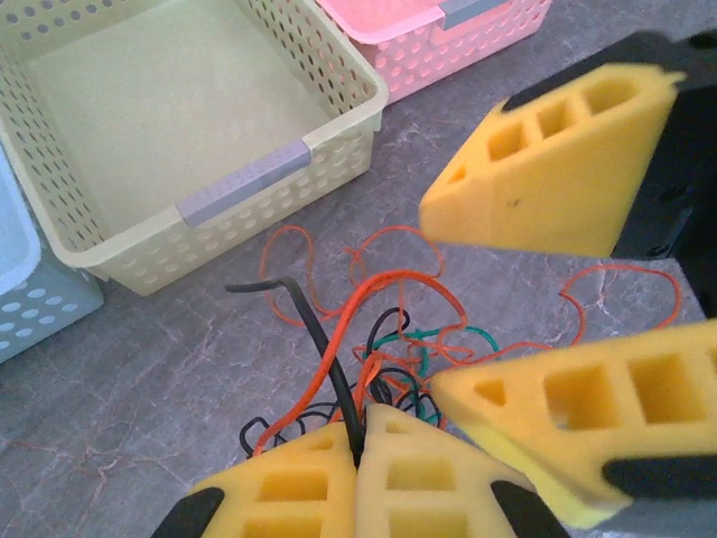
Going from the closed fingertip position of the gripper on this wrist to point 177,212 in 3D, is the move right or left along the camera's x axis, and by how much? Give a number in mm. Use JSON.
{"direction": "left", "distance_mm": 95}

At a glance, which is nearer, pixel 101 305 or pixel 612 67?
pixel 612 67

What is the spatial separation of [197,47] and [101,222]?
0.186 metres

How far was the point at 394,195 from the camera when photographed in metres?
0.333

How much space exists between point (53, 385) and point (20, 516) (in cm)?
7.4

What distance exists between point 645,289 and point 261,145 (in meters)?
0.300

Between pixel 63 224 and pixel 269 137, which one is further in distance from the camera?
pixel 269 137

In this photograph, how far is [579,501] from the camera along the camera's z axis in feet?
0.227

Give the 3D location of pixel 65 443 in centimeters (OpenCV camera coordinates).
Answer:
(-17.7, 10.6, 26.8)

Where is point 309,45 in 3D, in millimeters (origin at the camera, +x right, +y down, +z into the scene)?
(-32, -167, 325)

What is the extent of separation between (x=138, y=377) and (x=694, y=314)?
1.215 ft

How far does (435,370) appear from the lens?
0.924 ft

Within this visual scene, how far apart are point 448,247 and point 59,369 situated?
27.4 cm

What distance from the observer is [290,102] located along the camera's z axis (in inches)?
14.38

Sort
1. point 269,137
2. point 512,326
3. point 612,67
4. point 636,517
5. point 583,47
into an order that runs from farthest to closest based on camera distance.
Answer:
point 583,47 → point 269,137 → point 512,326 → point 612,67 → point 636,517

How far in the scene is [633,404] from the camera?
6.9cm

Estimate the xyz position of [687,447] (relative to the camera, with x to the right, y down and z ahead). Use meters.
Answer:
(0.048, 0.026, 0.063)

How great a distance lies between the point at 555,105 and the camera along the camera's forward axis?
107mm

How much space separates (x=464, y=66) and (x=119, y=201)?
0.991 ft

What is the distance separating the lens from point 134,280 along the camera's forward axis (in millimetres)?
277

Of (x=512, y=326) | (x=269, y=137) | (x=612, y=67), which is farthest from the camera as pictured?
(x=269, y=137)

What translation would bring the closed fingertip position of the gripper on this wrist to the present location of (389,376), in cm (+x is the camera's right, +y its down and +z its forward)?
(2.2, 3.3, 18.6)

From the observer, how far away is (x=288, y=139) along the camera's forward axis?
1.149 ft

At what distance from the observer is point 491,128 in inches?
4.57

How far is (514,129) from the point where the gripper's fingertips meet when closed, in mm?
84

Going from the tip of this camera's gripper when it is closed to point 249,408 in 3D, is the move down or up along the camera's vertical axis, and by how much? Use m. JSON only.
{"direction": "down", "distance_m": 0.052}

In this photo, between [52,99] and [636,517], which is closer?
[636,517]
